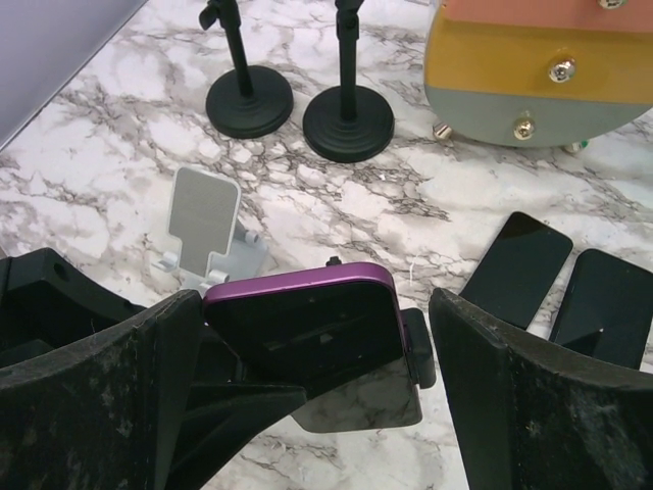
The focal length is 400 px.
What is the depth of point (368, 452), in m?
0.35
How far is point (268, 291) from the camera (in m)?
0.14
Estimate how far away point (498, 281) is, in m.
0.40
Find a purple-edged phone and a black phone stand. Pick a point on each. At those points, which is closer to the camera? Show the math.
Purple-edged phone: pixel (318, 329), depth ≈ 15.4 cm
Black phone stand: pixel (250, 101), depth ≈ 49.7 cm
Comparison: 15.4 < 49.7
Closer: purple-edged phone
